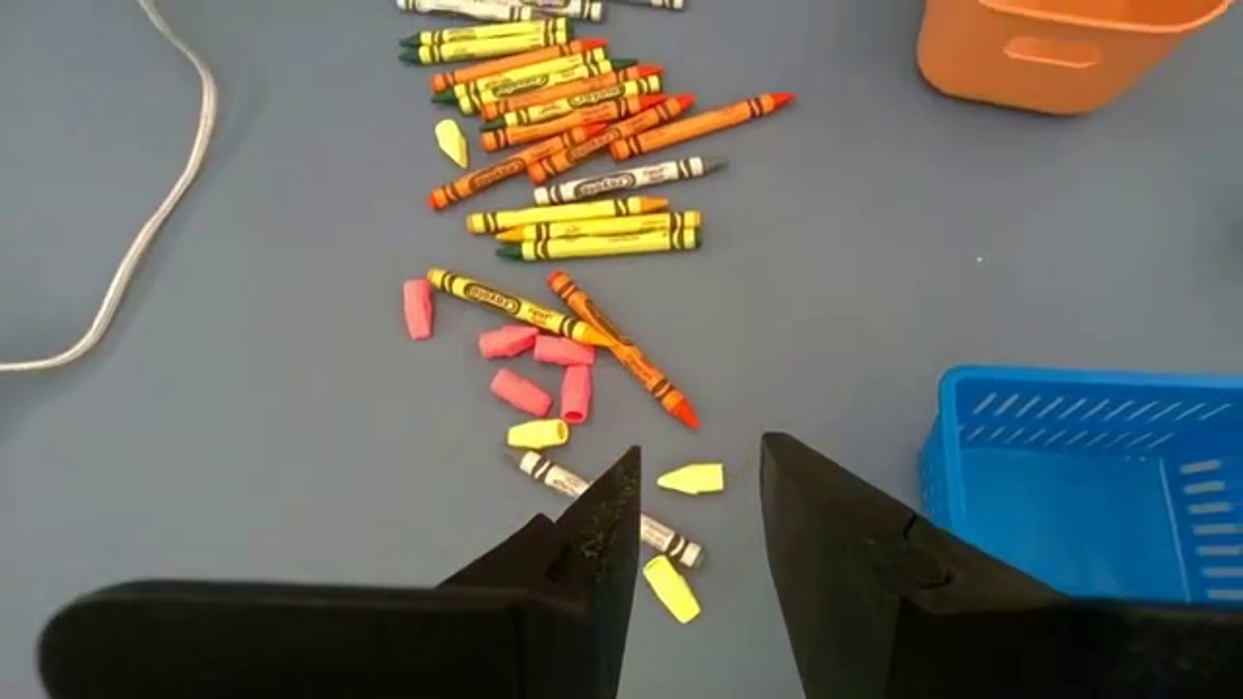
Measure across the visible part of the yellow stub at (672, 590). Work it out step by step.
Actual size ≈ 2.5 cm
Opposite edges: (649, 561), (694, 617)
Size in the image = √((694 - 649)² + (617 - 561)²) = 72 px
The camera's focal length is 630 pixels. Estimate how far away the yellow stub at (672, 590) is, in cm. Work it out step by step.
Distance from the camera = focal length × actual size / size in the image = 630 × 2.5 / 72 = 21.9 cm
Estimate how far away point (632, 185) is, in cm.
28.9
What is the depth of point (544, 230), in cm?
28.4
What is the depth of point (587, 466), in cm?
25.3
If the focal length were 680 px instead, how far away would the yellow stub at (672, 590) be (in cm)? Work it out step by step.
Distance from the camera = focal length × actual size / size in the image = 680 × 2.5 / 72 = 23.6 cm
